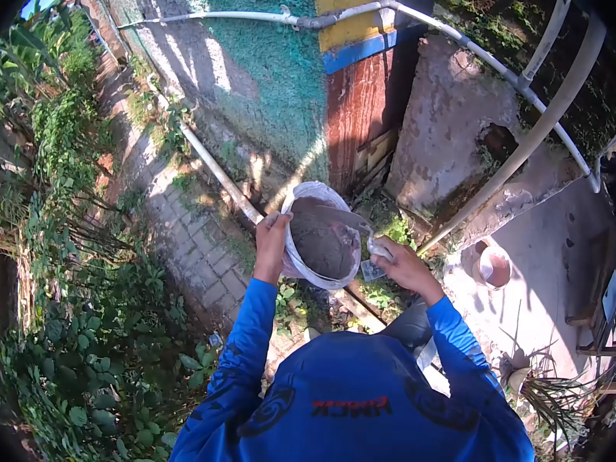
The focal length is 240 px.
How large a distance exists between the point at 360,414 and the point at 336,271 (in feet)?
1.27

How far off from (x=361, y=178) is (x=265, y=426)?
1.10 metres

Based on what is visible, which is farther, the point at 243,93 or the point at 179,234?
the point at 179,234

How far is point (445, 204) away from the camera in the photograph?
36.23 inches

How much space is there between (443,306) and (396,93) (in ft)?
2.74

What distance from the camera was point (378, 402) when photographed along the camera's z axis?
0.759ft

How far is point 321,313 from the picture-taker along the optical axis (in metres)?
1.40

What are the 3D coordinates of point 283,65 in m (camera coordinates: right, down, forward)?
(-0.071, -0.492, 0.578)

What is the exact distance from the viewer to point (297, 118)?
786mm

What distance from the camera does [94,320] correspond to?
19.42 inches

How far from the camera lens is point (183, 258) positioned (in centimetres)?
157.0

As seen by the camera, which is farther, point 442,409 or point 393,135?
point 393,135

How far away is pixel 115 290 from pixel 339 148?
1311 mm

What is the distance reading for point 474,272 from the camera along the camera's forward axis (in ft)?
3.68

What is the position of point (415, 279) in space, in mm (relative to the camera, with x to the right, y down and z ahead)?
(193, 86, 390)

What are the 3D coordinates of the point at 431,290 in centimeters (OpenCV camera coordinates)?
(22.3, 10.6, 37.8)

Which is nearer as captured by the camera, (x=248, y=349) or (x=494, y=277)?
(x=248, y=349)

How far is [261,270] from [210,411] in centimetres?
25.4

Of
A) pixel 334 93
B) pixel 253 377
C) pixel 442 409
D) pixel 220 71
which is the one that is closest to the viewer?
pixel 442 409

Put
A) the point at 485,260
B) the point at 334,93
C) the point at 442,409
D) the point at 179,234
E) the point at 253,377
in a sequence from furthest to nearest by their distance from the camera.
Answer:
the point at 179,234 > the point at 485,260 > the point at 334,93 > the point at 253,377 > the point at 442,409

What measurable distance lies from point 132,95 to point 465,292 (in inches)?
198.06

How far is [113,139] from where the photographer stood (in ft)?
7.57

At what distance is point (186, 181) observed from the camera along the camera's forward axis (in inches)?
71.81
